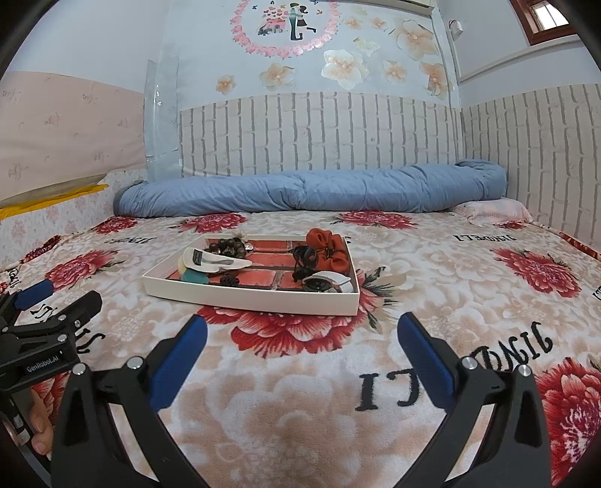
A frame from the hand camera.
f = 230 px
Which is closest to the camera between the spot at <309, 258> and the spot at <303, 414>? The spot at <303, 414>
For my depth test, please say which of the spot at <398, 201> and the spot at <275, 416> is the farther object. The spot at <398, 201>
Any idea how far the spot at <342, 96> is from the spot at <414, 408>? 140.0 centimeters
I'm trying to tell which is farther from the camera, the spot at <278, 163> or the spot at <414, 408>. The spot at <278, 163>
